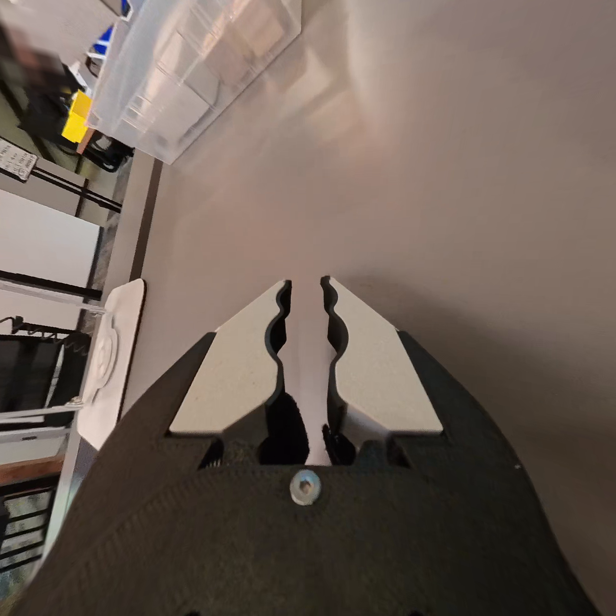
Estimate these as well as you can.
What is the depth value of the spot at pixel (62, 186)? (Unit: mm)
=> I'd estimate 1503 mm.
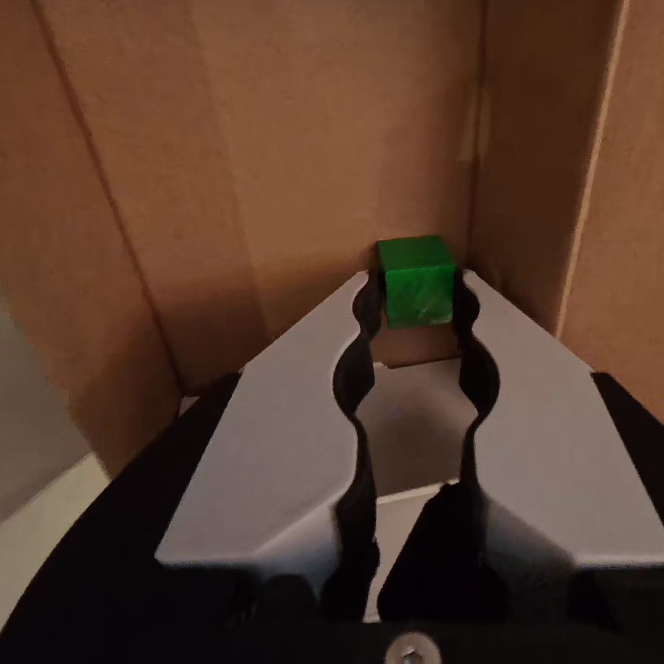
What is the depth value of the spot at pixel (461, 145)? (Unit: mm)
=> I'd estimate 136 mm.
